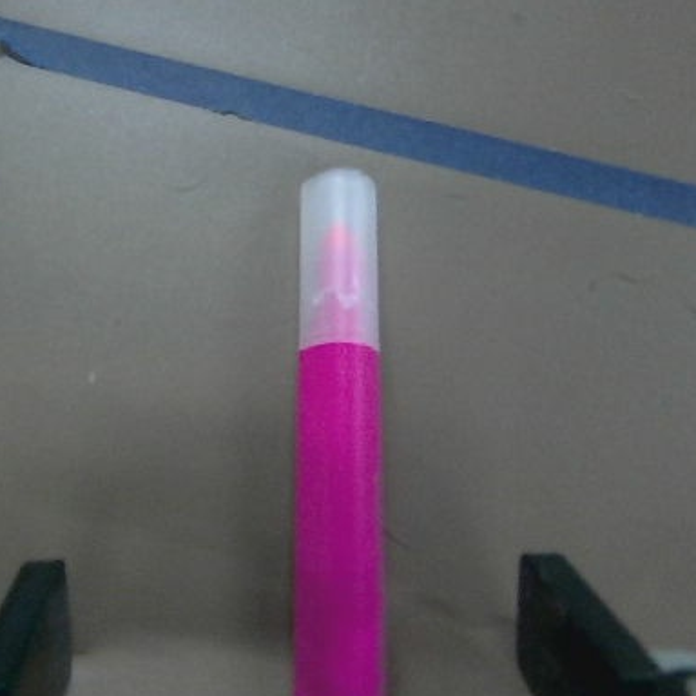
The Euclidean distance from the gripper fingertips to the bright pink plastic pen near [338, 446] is 3.1 cm.
